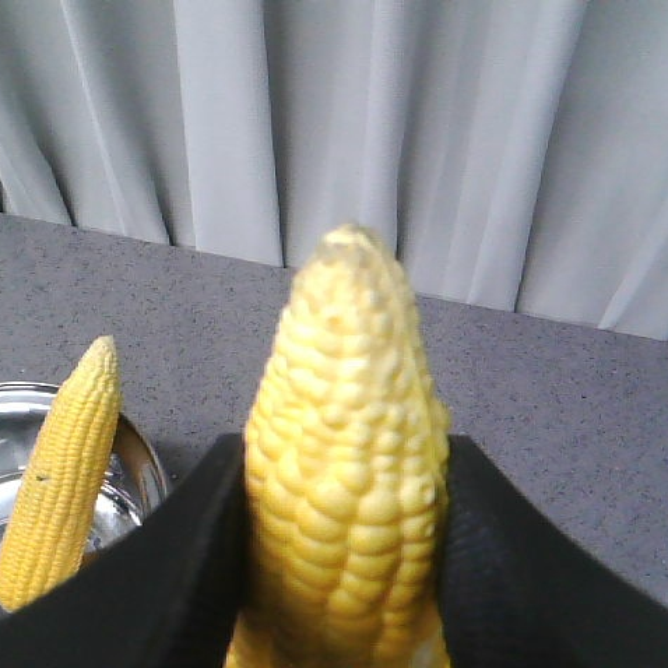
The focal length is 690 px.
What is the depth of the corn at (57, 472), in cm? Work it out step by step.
Actual size ≈ 4.5 cm
Edge pixels: (28, 463), (100, 486)
Size in the image = √((100 − 28)² + (486 − 463)²) = 76 px
Depth = focal length × actual size ÷ size in the image = 690 × 4.5 ÷ 76 = 40.9 cm
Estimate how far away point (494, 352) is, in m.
0.69
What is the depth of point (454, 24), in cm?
52.5
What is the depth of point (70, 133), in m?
0.71
